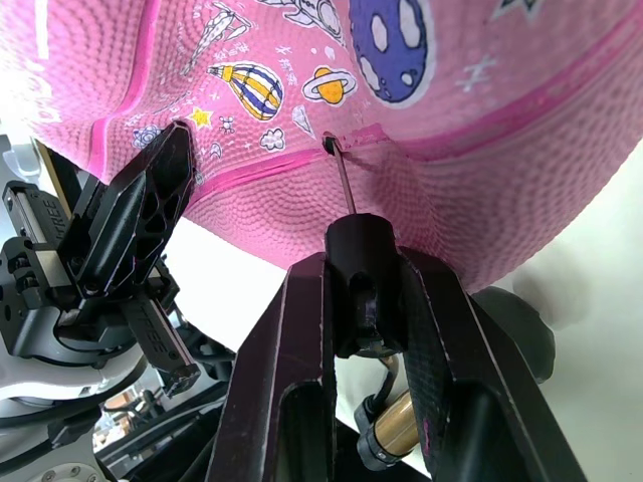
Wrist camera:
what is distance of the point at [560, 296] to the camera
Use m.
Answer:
0.166 meters.
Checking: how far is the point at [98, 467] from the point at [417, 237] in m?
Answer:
0.242 meters.
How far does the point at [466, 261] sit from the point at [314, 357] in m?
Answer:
0.043 meters.
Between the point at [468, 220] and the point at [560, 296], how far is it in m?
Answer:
0.122 meters.
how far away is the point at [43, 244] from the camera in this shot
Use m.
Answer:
0.146 meters.
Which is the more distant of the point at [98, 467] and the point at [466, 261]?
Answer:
The point at [98, 467].
